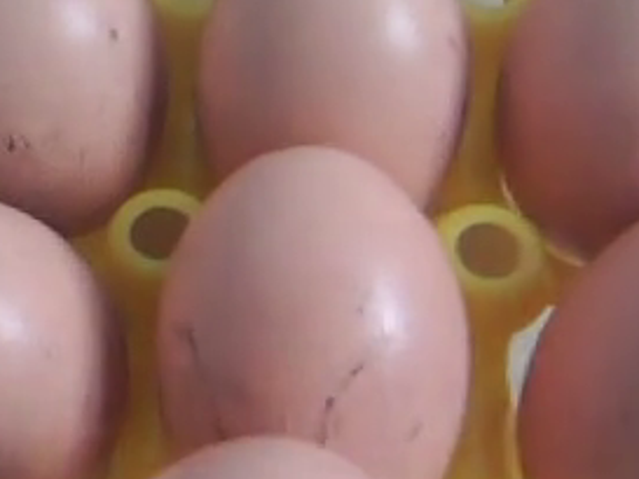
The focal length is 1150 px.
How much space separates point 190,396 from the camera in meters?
0.146

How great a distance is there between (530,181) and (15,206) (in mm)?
76

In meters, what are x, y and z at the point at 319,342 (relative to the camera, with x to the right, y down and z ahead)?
(0.000, 0.012, 0.138)

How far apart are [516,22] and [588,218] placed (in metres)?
0.031

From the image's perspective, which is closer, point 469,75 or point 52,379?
point 52,379

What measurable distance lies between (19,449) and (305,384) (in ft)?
0.125

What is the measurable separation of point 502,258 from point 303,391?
4.6 cm

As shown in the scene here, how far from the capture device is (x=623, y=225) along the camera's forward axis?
167 mm

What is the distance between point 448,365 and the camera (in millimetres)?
146

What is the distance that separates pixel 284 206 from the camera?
14.5 cm

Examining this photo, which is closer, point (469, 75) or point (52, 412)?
point (52, 412)

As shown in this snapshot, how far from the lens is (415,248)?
0.146m

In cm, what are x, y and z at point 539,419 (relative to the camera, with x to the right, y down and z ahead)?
(3.0, 2.4, 15.9)

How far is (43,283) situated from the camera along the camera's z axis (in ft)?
0.486

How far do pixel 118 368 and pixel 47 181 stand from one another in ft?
0.099

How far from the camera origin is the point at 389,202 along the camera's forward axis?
0.485 feet

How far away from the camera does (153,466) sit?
0.161m

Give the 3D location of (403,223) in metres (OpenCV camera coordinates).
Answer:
(0.011, -0.002, 0.147)

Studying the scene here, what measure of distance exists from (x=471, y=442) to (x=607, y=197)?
39 millimetres

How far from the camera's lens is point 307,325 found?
0.454ft
